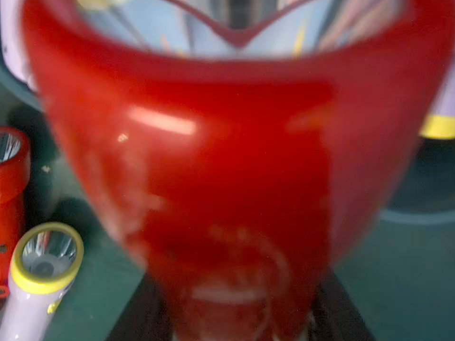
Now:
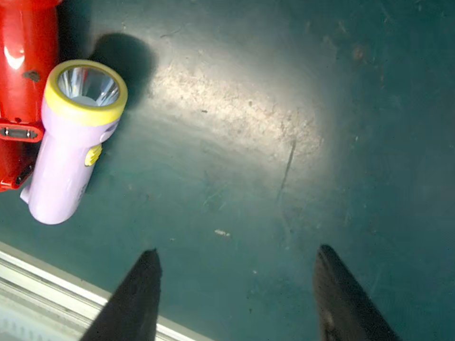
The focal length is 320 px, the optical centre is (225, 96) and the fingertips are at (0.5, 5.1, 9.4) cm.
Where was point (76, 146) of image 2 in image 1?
[37, 304]
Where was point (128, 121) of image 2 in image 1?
[88, 265]
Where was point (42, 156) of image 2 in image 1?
[8, 308]
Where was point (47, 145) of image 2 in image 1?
[12, 302]
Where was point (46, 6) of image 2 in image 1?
[11, 198]
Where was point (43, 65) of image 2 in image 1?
[10, 238]
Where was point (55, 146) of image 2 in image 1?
[19, 305]
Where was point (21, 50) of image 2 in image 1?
out of view
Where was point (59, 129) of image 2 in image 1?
[21, 296]
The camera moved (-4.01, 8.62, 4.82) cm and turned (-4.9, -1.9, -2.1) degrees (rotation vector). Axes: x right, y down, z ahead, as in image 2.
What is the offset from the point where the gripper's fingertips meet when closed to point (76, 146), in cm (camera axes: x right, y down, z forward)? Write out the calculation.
Same point in image 1: (37, 304)
Lens distortion: small, but non-square pixels can throw off triangulation
Depth: about 19.6 cm
Right of the camera: about -9.2 cm
Down from the camera: about 2.9 cm
Offset = (right, down, depth) - fingertips = (-9.2, 2.9, 19.6) - (0.5, 5.1, 9.4) = (-9.7, -2.2, 10.2) cm
Would the fingertips close on that exact spot? no
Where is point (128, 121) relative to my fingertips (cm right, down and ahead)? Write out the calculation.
Same point in image 1: (88, 265)
Lens distortion: small, but non-square pixels can throw off triangulation
Depth: about 22.9 cm
Right of the camera = (x - centre x) * depth / focal length = (128 - 225) * 22.9 / 320 = -6.9 cm
Down from the camera = (y - centre y) * depth / focal length = (121 - 96) * 22.9 / 320 = 1.8 cm
Offset = (right, down, depth) - fingertips = (-6.9, 1.8, 22.9) - (0.5, 5.1, 9.4) = (-7.4, -3.3, 13.5) cm
Would the fingertips close on that exact spot? no
